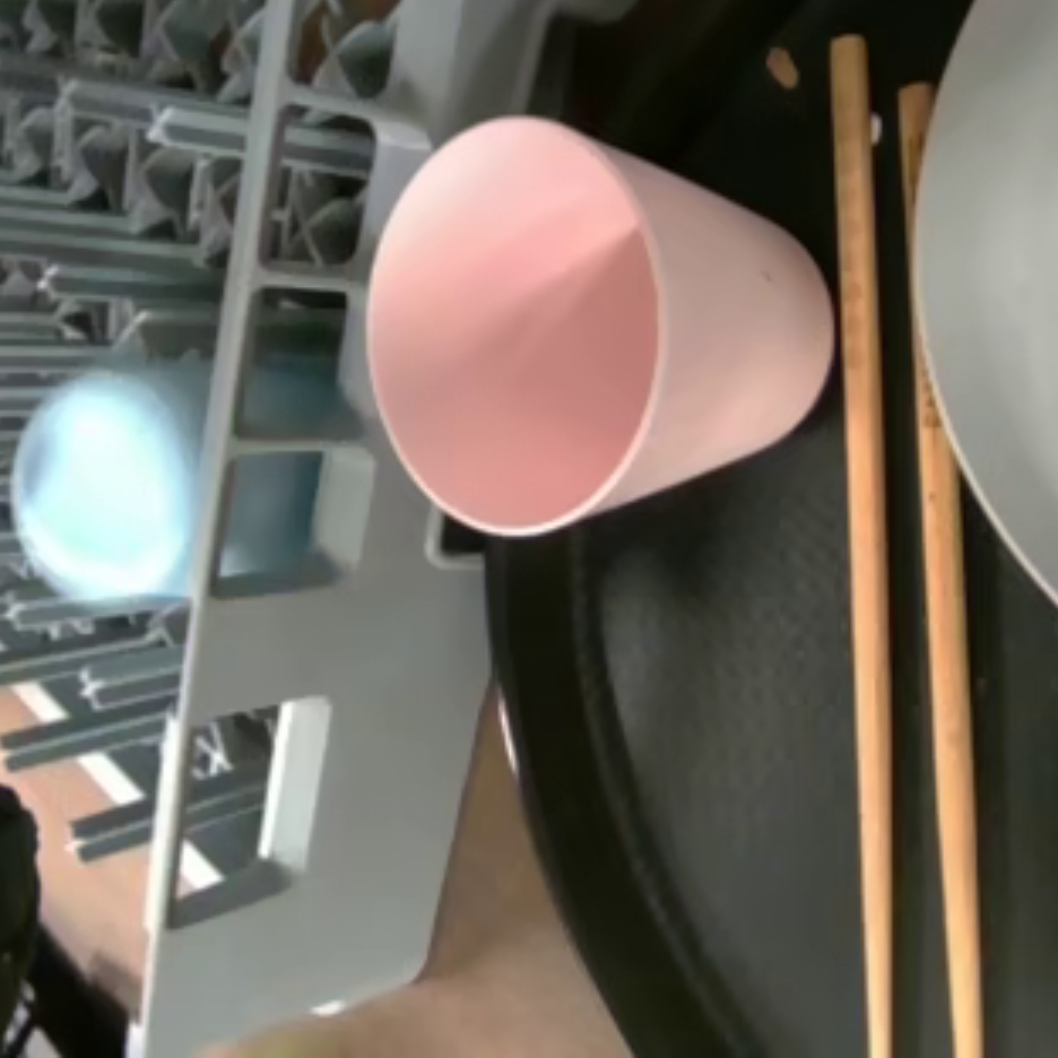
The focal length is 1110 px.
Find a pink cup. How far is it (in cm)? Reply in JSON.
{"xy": [598, 306], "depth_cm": 24.9}
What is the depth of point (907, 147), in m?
0.235
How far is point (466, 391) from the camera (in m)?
0.233
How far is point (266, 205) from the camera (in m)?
0.236
